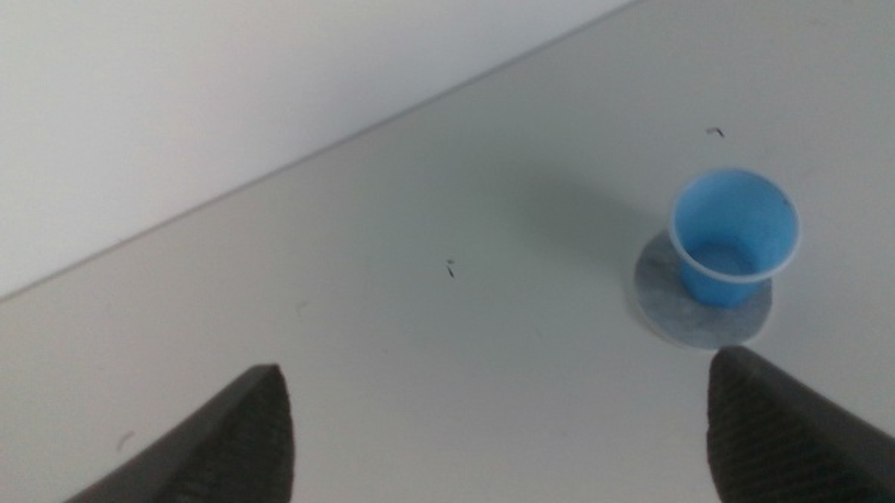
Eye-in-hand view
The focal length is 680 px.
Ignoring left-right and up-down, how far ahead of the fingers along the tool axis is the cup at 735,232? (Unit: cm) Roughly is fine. 33 centimetres.
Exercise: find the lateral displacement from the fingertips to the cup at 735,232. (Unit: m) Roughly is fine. Best guess: 0.16 metres right.
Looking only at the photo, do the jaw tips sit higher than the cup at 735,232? No.
